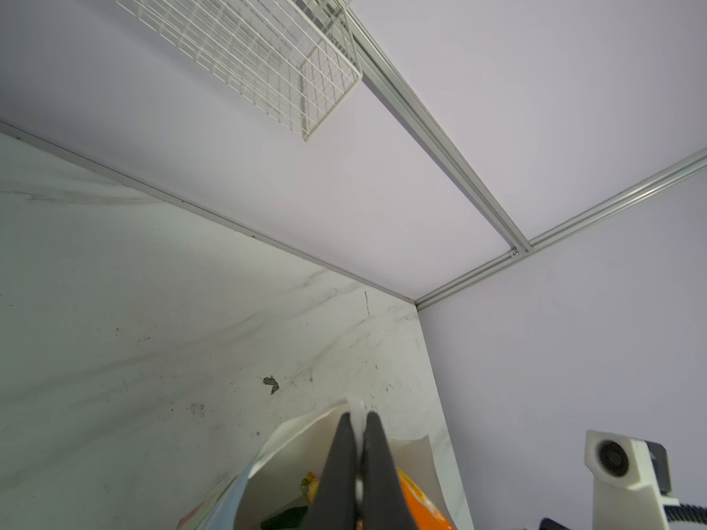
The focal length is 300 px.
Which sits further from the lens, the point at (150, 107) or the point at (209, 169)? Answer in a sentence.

Measured from the camera, the farther of the point at (209, 169) and the point at (150, 107) is the point at (209, 169).

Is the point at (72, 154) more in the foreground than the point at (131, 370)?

nope

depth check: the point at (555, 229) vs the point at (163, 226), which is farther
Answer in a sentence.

Comparing how far the point at (555, 229) and the point at (163, 226) are from the camera, the farther is the point at (555, 229).

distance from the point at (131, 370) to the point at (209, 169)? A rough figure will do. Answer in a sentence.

Between the point at (131, 370) and the point at (209, 169), the distance is 0.31m.

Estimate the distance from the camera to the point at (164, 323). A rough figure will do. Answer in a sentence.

The distance from the camera to the point at (164, 323) is 0.44m.

